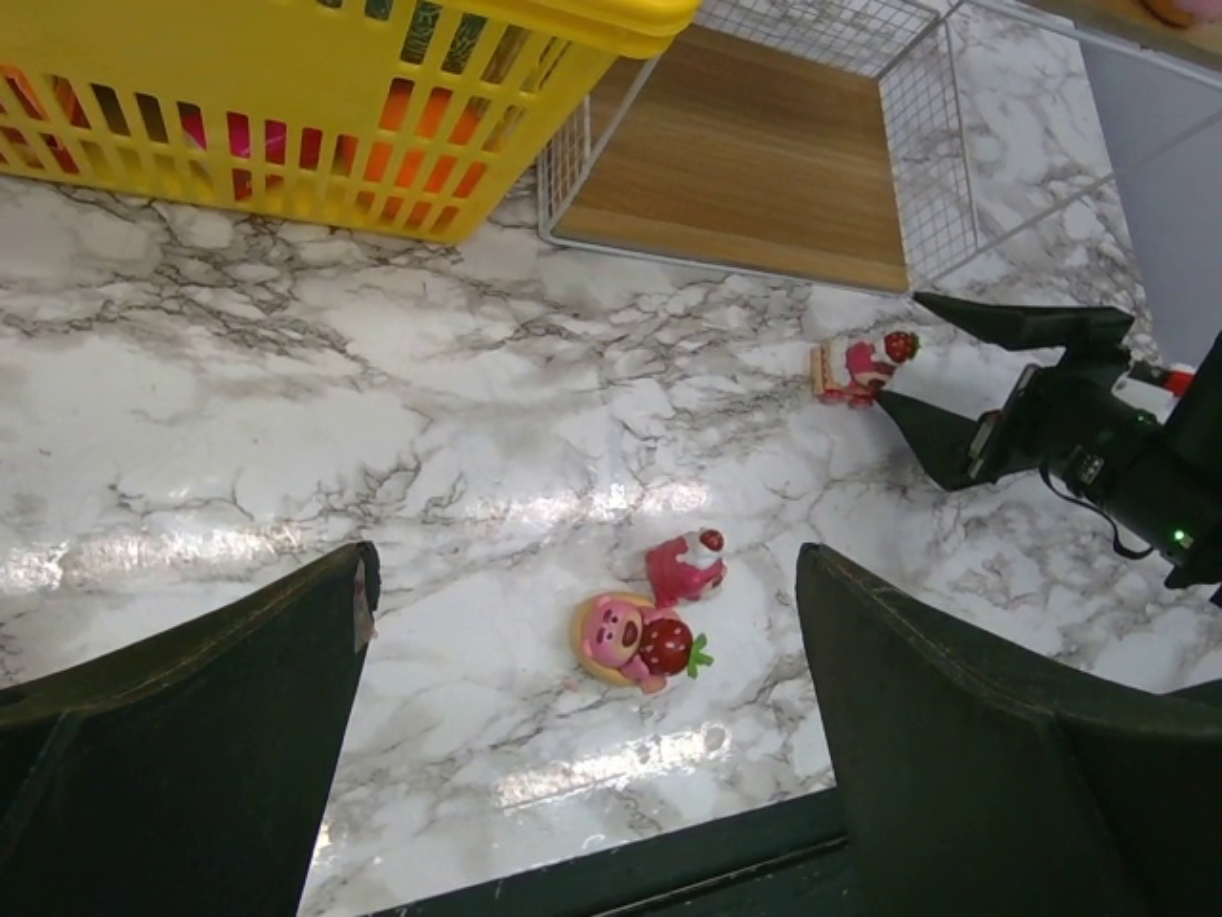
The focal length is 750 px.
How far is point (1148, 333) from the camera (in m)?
0.718
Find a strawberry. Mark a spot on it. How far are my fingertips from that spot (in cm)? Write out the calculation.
Where the fingertips would meet: at (583, 562), depth ≈ 14.9 cm
Strawberry: at (669, 650), depth ≈ 39.9 cm
Ahead = object depth - fingertip depth = 39.9 - 14.9 = 25.0 cm
Right of the fingertips ≈ 3.5 cm
Down from the fingertips ≈ 7.9 cm
Distance = √(ahead² + right² + down²) = √(25.0² + 3.5² + 7.9²) = 26.5 cm
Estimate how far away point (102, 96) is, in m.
0.304
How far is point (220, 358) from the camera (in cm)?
39.1
